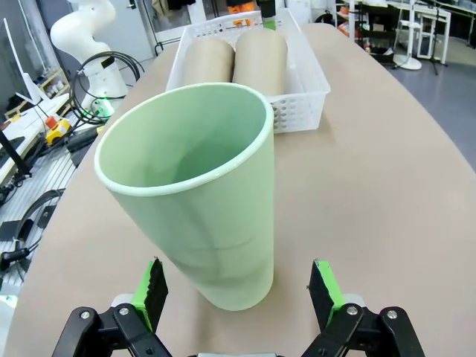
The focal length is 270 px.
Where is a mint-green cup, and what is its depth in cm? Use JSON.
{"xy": [186, 160], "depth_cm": 16.5}
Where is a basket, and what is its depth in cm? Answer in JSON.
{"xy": [298, 108], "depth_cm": 32.2}
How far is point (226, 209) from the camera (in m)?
0.107
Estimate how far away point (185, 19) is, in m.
3.517
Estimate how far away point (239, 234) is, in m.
0.124
